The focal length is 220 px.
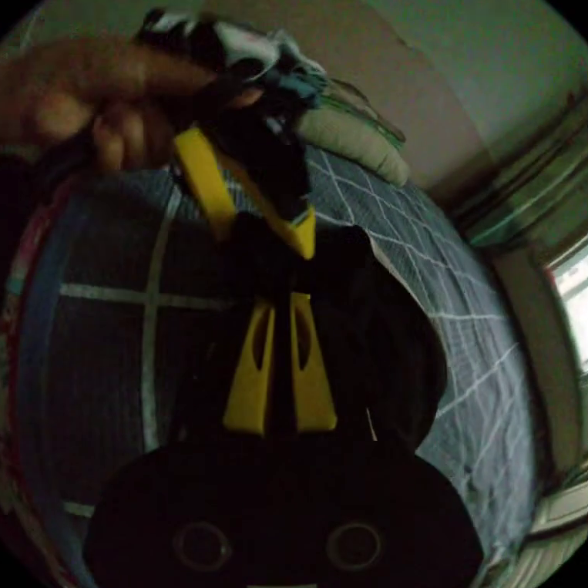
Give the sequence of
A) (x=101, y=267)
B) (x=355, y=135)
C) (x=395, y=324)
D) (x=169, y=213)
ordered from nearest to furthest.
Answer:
1. (x=101, y=267)
2. (x=169, y=213)
3. (x=395, y=324)
4. (x=355, y=135)

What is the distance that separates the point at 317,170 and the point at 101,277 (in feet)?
1.873

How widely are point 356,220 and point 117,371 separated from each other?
54.4cm

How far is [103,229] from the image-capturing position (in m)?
0.198

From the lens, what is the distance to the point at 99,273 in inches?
7.04

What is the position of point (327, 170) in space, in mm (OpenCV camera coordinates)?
(99, -369, 587)

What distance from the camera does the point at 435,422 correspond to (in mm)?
327

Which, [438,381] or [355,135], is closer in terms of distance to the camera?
[438,381]

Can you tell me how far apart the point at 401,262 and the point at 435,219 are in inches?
33.89

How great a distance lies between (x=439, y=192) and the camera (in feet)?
4.818

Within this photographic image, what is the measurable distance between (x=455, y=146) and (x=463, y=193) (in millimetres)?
534

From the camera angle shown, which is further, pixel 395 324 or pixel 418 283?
pixel 418 283

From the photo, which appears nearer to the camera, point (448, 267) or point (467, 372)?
point (467, 372)

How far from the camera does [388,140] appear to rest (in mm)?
733

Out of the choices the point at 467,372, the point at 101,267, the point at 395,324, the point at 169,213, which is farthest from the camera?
the point at 467,372

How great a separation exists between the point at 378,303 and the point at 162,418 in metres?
0.327

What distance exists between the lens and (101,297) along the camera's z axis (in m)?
0.171

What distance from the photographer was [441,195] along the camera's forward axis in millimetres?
1495

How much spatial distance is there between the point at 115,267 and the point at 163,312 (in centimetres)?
7.9

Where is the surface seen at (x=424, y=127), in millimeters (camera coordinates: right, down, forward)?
(823, -1057, 986)

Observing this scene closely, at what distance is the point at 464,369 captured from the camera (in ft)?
1.507

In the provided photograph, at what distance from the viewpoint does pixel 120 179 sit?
234 mm

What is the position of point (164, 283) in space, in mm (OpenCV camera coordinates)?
(-142, -11, 214)
